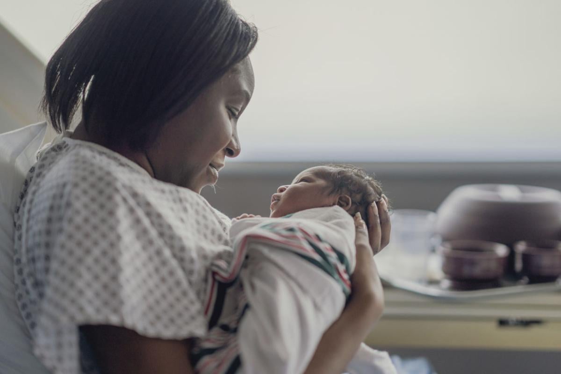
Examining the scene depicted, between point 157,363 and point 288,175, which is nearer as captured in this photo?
point 157,363

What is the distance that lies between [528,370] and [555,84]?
0.93m

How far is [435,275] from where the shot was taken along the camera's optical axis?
1.78 metres

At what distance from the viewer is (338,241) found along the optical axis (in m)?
0.80

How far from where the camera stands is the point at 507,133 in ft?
6.53

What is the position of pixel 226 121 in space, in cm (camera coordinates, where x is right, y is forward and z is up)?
(-7, 84, 9)

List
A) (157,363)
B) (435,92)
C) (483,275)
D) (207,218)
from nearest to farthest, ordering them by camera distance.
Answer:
1. (157,363)
2. (207,218)
3. (483,275)
4. (435,92)

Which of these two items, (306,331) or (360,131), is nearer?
(306,331)

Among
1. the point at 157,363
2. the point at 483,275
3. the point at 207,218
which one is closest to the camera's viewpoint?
the point at 157,363

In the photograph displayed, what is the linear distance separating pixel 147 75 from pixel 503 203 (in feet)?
4.07

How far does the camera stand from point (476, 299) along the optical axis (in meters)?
1.61

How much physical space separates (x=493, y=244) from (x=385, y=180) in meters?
0.44

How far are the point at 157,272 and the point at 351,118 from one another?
1394 millimetres

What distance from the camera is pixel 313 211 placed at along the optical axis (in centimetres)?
95

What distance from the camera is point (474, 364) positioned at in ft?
6.73

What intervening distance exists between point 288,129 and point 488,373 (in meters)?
1.03

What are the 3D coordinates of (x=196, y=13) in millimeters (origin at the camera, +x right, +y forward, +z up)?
(-110, 819, 228)

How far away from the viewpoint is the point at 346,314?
31.6 inches

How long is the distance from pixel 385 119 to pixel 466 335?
73 centimetres

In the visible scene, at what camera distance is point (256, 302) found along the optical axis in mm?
682

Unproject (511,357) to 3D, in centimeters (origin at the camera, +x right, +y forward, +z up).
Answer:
(76, 204, -56)

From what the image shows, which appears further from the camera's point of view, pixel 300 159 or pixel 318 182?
pixel 300 159

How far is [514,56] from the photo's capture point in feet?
6.30
